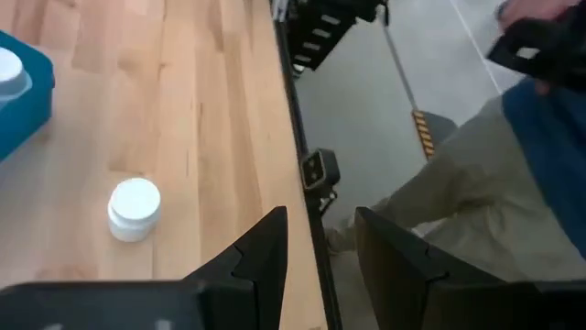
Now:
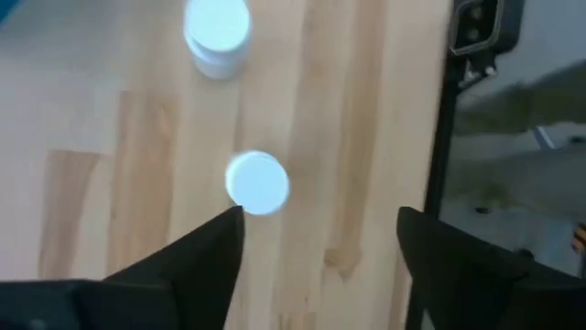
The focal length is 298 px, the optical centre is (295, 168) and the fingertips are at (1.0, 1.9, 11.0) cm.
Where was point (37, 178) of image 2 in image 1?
out of view
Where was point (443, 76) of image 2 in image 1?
[306, 204]
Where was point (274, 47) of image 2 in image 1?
[179, 207]
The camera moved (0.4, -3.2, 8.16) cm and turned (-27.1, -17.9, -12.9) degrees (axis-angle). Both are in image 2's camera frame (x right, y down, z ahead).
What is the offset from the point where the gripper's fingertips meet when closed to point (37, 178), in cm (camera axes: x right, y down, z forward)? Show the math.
In image 1: out of view, so can't triangulate
Estimated depth ≈ 22.0 cm
Right of the camera ≈ -19.4 cm
Down from the camera ≈ 0.7 cm
From the fingertips = (right, down, depth) − fingertips = (-19.4, 0.7, 22.0) − (1.0, 1.9, 11.0) = (-20.4, -1.2, 11.0) cm
Is that point where the fingertips would close? no
